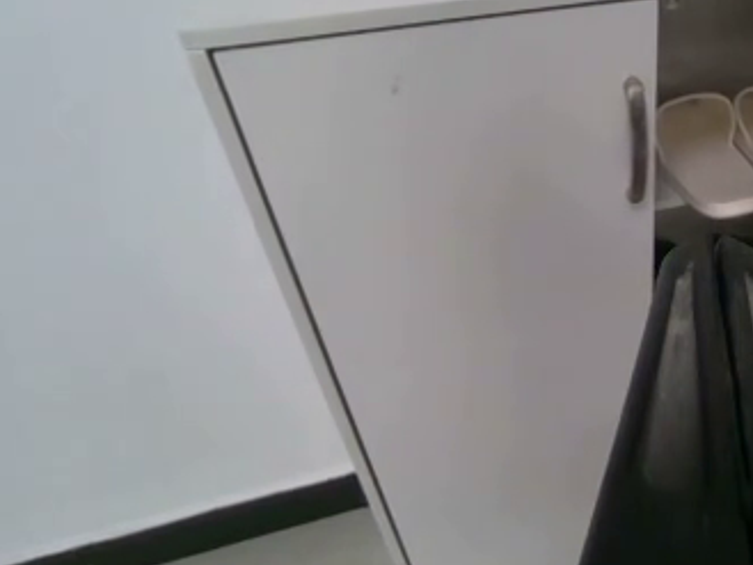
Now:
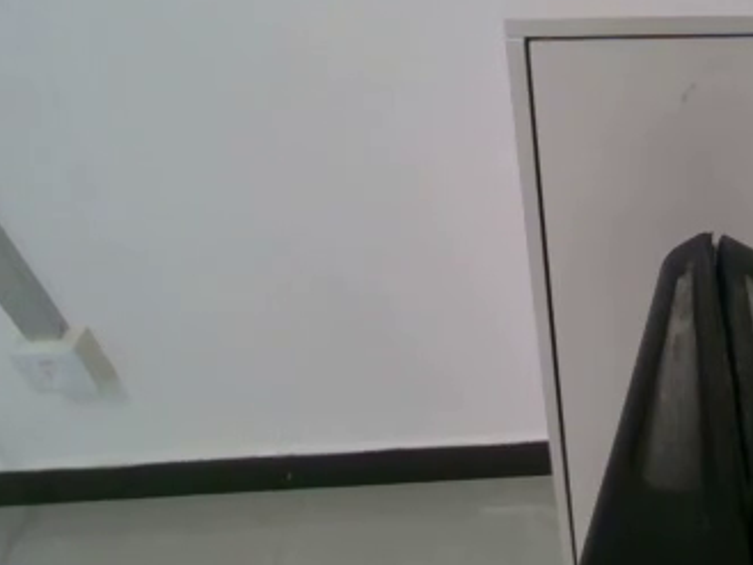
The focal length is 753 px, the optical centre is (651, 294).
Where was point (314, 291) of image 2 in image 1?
[75, 360]
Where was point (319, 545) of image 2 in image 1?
out of view
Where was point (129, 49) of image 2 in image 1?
out of view
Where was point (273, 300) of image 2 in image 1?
[26, 379]
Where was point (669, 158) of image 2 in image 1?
[393, 152]
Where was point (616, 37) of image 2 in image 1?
[305, 39]
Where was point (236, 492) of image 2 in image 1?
out of view
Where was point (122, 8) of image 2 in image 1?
out of view
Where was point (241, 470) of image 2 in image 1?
out of view
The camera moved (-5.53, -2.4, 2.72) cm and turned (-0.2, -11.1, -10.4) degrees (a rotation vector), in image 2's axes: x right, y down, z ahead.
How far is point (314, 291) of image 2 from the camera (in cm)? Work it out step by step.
Same point in image 1: (75, 360)
Lens distortion: small
With the camera's turn undone = (75, 360) rotated by (0.2, 11.1, 10.4) degrees = (276, 269)
Parallax in x = 276 - 314 = -38 px
Pixels from centre = 276 - 651 = -375 px
Depth = (focal length * move right - pixels from centre * move ahead) / parallax = (753 * (-5.53) - (-375) * 2.72) / (-38) = (-4164.09 - (-1020)) / (-38) = -3144.09 / (-38) = 82.7 cm
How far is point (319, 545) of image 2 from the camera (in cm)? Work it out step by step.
Same point in image 1: out of view, so can't triangulate
Depth ≈ 96.8 cm
